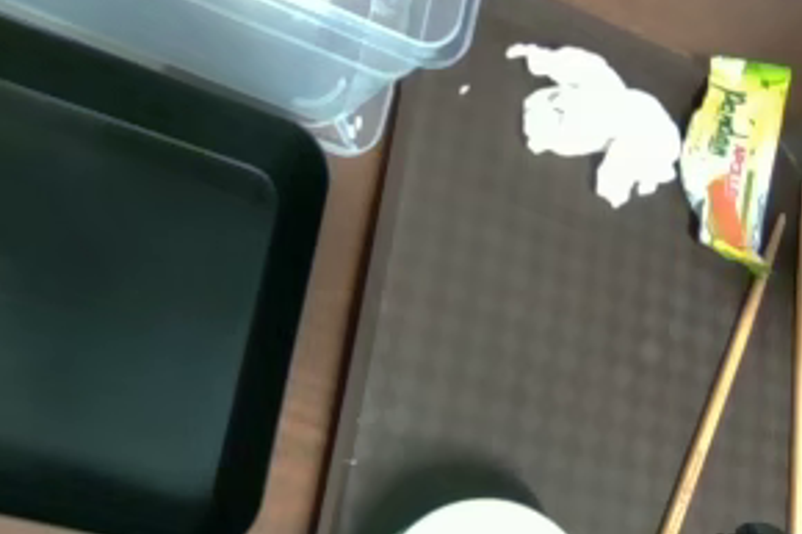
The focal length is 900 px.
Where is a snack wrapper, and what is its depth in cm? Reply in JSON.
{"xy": [737, 123], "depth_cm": 52.1}
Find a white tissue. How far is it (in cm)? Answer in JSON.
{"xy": [587, 114], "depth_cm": 49.5}
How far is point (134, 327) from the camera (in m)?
0.385
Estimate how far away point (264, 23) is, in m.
0.357
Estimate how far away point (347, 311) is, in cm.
42.6
